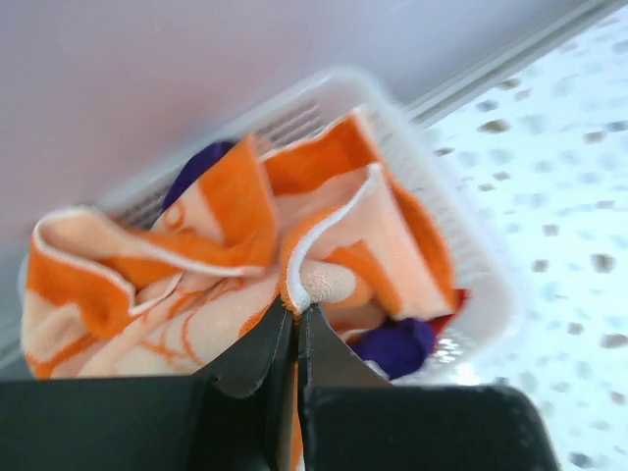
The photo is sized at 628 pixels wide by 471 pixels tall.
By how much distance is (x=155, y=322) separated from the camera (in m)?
0.294

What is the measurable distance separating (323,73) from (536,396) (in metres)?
0.351

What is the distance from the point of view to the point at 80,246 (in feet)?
1.047

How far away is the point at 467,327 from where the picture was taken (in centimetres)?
29.9

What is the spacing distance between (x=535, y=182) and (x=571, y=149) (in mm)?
53

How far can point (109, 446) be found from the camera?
0.098 feet

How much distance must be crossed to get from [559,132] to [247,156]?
1.079ft

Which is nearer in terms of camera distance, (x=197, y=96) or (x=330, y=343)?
(x=330, y=343)

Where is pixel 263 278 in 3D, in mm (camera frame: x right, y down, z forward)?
(-41, 28, 277)

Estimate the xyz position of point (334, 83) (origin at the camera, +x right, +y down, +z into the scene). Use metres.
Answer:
(0.012, -0.131, 0.323)

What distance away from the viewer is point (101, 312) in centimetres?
31.8

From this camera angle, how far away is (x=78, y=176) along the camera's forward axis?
0.286 metres

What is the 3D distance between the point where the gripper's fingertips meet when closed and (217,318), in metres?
0.135

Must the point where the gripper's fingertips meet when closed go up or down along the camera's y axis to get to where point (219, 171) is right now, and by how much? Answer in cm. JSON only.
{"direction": "up", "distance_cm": 7.8}

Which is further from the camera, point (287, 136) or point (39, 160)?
point (287, 136)

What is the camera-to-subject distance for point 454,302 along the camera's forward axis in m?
0.306

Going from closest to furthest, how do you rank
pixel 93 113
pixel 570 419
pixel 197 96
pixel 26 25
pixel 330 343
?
pixel 330 343 → pixel 26 25 → pixel 93 113 → pixel 197 96 → pixel 570 419

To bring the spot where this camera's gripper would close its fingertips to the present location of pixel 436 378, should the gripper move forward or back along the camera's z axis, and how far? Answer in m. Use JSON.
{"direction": "forward", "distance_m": 0.119}

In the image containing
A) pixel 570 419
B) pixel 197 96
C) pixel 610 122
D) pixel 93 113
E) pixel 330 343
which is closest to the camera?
pixel 330 343

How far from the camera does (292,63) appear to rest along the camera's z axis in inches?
12.01

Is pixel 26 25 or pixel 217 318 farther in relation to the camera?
pixel 217 318

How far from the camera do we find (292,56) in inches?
11.74

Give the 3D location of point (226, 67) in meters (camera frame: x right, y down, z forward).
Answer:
(-0.067, -0.122, 0.272)

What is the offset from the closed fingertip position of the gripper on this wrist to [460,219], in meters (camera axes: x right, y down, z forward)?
(0.115, -0.039, 0.142)

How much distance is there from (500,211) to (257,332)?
0.355 m

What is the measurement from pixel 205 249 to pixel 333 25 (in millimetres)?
196

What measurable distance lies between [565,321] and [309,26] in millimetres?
347
